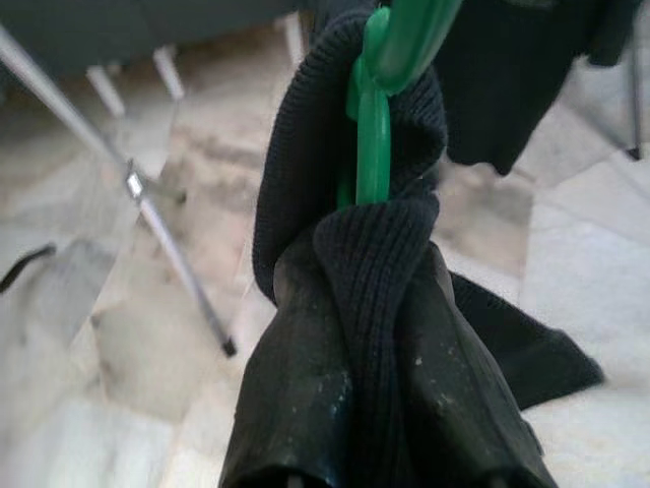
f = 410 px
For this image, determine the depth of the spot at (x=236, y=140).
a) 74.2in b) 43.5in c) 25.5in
b)

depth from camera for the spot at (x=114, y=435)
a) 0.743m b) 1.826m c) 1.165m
a)

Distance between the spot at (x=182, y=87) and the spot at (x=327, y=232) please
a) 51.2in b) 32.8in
a)

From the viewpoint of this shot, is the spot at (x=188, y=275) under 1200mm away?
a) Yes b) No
a)

